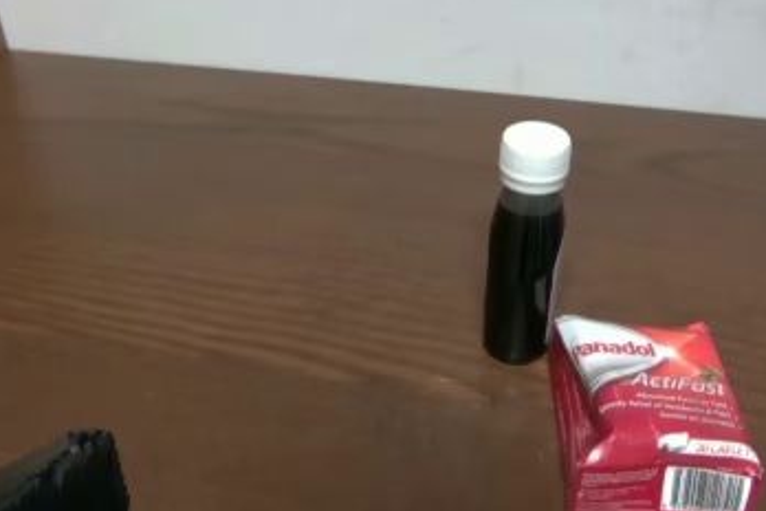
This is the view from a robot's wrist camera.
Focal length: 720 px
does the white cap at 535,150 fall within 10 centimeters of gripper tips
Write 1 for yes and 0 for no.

0

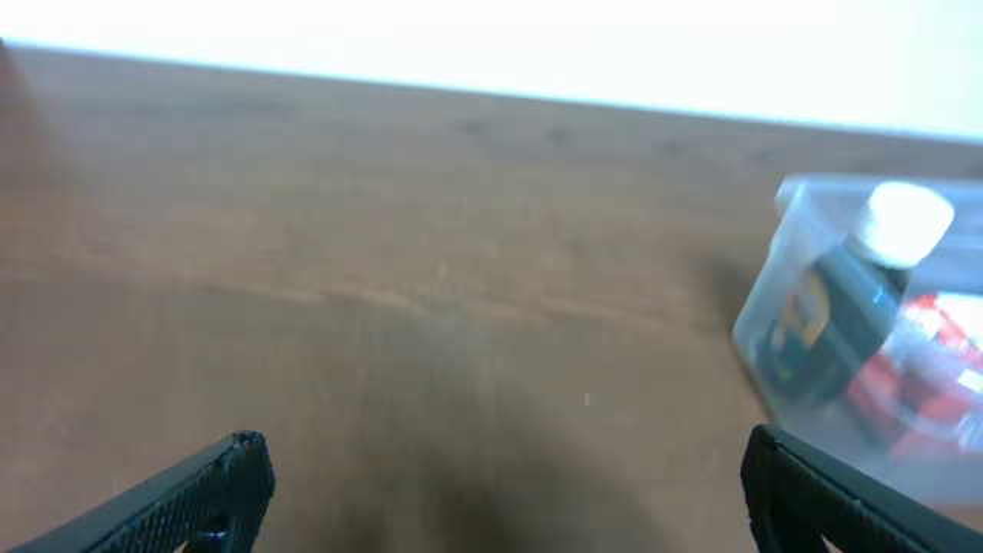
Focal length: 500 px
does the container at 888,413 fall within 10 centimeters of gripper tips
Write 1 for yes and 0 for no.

0

